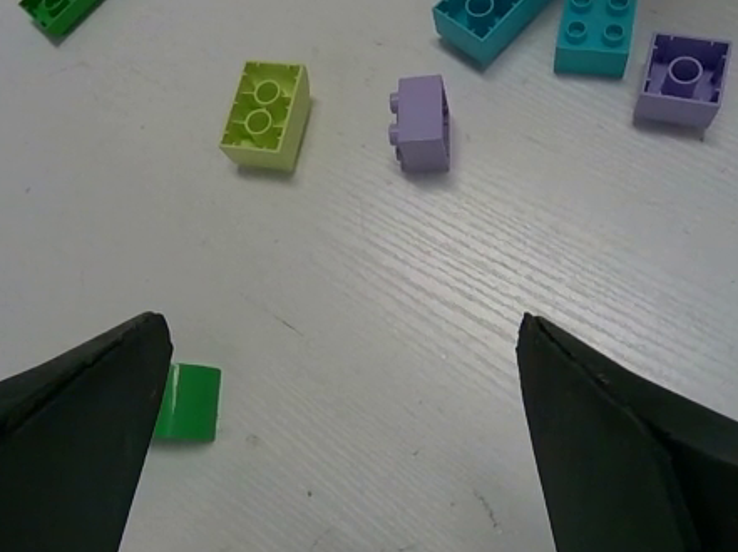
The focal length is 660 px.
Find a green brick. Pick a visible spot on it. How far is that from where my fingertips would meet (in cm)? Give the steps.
Where the fingertips would meet: at (342, 330), depth ≈ 14.9 cm
Green brick: at (271, 106), depth ≈ 31.2 cm
Ahead = object depth - fingertip depth = 31.2 - 14.9 = 16.3 cm
Right of the fingertips ≈ -4.1 cm
Down from the fingertips ≈ -8.9 cm
Distance = sqrt(ahead^2 + right^2 + down^2) = sqrt(16.3^2 + (-4.1)^2 + (-8.9)^2) = 19.0 cm
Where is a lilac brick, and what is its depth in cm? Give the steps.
Location: (420, 138)
Edge pixels: (419, 77), (419, 171)
Size in pixels = 171 - 77 = 94 px
True size ≈ 4.2 cm
Distance = focal length * true size / size in pixels = 660 * 4.2 / 94 = 29.5 cm
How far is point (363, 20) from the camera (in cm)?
34.0
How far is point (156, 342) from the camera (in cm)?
14.2
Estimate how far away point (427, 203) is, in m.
0.303
